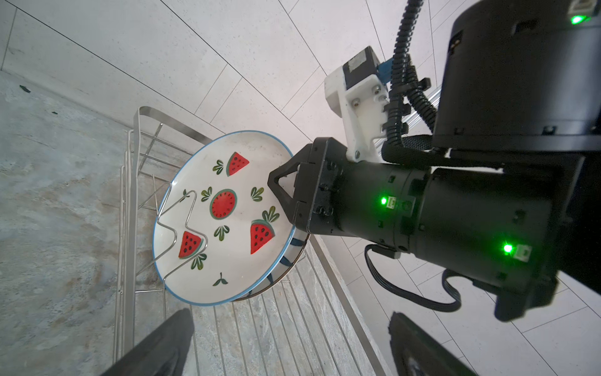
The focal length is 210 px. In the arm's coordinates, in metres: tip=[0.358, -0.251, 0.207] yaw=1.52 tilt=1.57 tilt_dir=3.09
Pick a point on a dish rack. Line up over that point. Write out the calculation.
Dish rack: pixel (303, 324)
Spot straight below the gripper: below the picture
Gap right in the picture ≈ 0.230 m
Gap up in the picture ≈ 0.203 m
Picture right, in the arm's axes = (cos(yaw), sin(yaw)) = (cos(1.52), sin(1.52)) = (0.051, 0.999)
Picture up, in the arm's axes = (-sin(yaw), cos(yaw)) = (-0.999, 0.051)
Move = gap right × picture right + gap up × picture up = 0.230 × (0.051, 0.999) + 0.203 × (-0.999, 0.051) = (-0.191, 0.240) m
New position = tip + move = (0.358, -0.251) + (-0.191, 0.240) = (0.167, -0.011) m
Length of the move = √((-0.191)² + 0.240²) = 0.307 m
Already lined up (within 0.02 m)? 0.307 ≥ 0.02, so no
